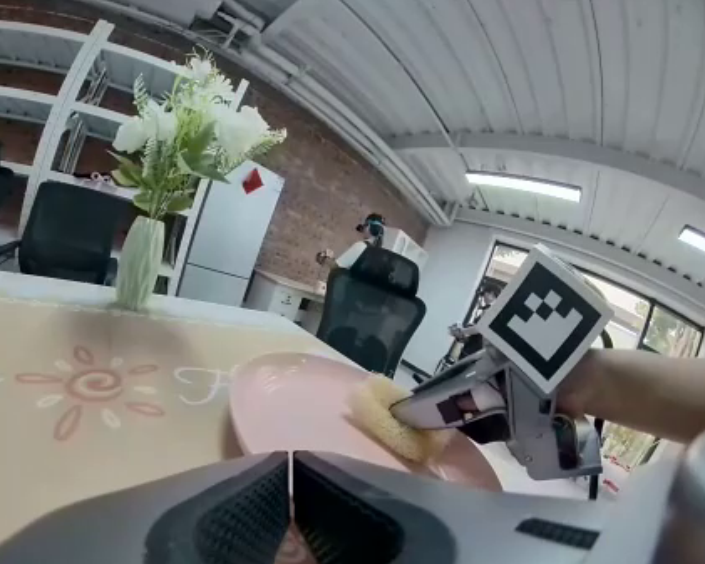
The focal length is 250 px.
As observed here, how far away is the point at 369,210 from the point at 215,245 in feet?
7.699

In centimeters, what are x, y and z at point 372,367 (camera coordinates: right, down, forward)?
(10.8, 41.0, 120.0)

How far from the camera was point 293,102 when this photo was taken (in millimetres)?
2374

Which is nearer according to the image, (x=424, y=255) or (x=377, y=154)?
(x=377, y=154)

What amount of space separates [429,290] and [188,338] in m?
4.412

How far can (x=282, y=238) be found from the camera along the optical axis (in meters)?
2.678

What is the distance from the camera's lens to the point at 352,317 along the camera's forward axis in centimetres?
122.9

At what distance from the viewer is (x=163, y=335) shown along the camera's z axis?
234 millimetres

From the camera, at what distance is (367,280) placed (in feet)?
4.162

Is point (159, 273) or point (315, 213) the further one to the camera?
point (315, 213)

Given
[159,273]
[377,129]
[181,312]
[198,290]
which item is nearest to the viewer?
[181,312]

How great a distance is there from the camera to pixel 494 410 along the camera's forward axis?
172 mm

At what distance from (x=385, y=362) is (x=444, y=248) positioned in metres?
3.659

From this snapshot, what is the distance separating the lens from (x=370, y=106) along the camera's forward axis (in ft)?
8.904

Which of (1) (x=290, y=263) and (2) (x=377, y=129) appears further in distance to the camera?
(2) (x=377, y=129)

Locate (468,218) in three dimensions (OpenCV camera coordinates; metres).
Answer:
(1.925, -1.076, 4.269)

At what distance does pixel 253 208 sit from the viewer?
69.49 inches

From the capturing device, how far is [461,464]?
0.207 m

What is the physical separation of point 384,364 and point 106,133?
2354 millimetres

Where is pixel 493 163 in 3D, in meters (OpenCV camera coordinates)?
(1.679, -1.413, 2.893)

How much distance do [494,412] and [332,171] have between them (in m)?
3.103

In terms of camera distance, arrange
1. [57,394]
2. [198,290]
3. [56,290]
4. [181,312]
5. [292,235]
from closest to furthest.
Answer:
[57,394]
[56,290]
[181,312]
[198,290]
[292,235]

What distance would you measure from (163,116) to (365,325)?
1.133 metres
